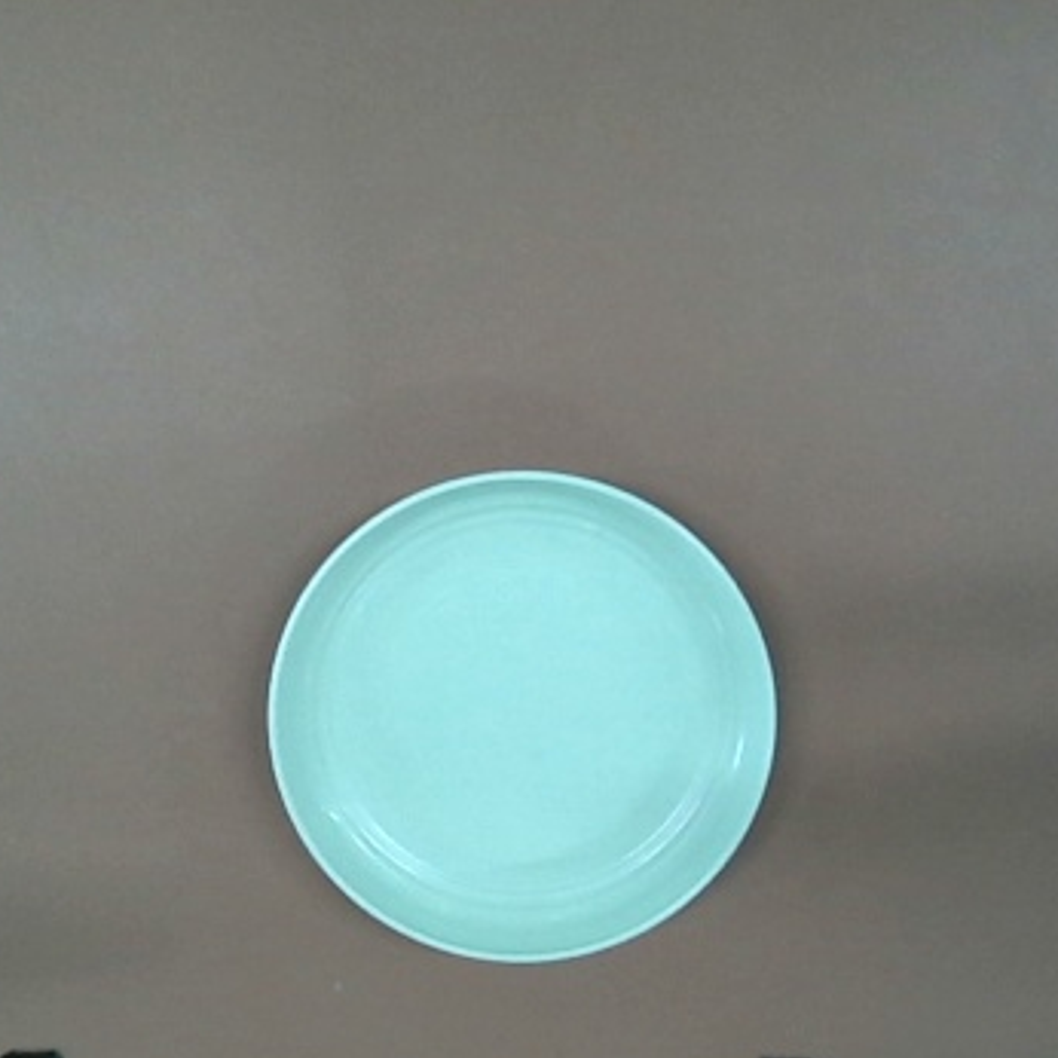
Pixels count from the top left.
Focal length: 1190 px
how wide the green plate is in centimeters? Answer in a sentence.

I'd estimate 19.9 centimeters.

